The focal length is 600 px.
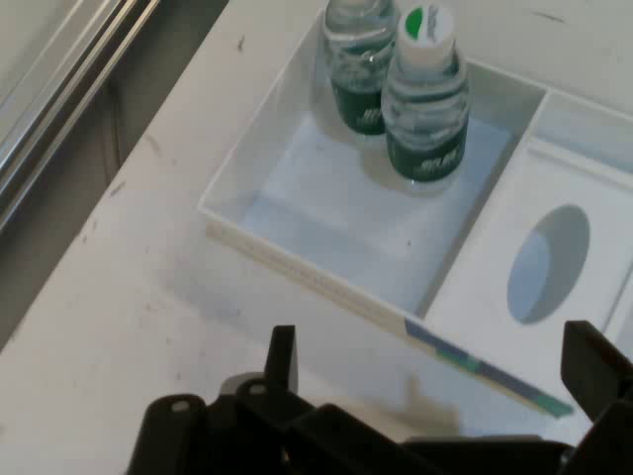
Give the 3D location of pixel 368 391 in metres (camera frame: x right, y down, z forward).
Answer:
(0.039, 0.119, 0.462)

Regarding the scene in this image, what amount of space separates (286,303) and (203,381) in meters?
0.09

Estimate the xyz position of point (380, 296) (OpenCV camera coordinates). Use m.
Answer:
(0.051, 0.048, 0.484)

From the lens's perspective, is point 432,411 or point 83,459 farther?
point 83,459

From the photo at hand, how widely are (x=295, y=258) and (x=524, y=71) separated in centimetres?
27.3

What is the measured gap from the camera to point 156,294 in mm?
523

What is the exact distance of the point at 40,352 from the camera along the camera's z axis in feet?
1.72

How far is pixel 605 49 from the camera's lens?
0.52 m

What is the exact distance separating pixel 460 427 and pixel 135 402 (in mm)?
259

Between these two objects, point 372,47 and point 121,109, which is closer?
point 372,47

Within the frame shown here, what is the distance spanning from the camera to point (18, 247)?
761 millimetres

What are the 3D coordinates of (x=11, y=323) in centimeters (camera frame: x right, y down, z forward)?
(-40.2, 11.4, 79.4)

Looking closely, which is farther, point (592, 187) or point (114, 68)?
point (114, 68)

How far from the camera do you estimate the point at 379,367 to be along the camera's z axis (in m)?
0.47

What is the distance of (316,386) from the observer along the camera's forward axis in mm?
471

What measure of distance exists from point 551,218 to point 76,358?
400mm

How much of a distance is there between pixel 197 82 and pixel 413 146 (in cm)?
26.6

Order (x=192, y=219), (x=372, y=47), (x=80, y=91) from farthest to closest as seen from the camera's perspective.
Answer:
(x=80, y=91) > (x=192, y=219) > (x=372, y=47)

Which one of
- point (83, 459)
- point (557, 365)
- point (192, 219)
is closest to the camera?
point (557, 365)

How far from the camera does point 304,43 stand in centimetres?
48.8

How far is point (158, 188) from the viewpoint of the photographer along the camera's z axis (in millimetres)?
559

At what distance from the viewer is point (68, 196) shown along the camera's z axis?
0.82 meters

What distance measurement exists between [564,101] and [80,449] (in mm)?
461
